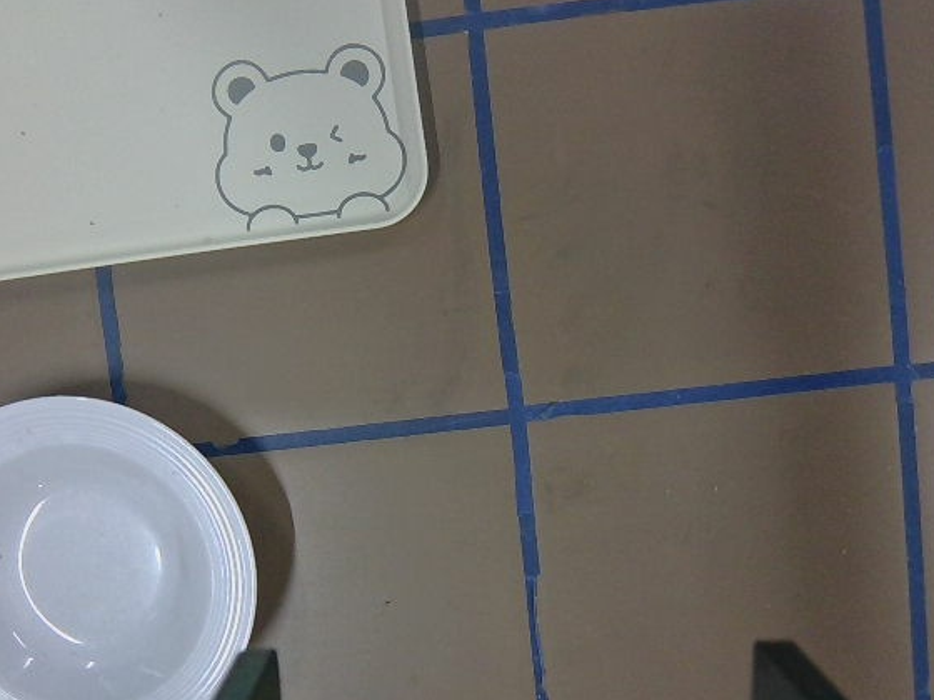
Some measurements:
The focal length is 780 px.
How far forward along the gripper's axis does the plate at (85, 554) sit relative to the gripper's fingertips (inches)?
12.7 inches
Is the plate at (85, 554) sitting left or right of the fingertips?
left
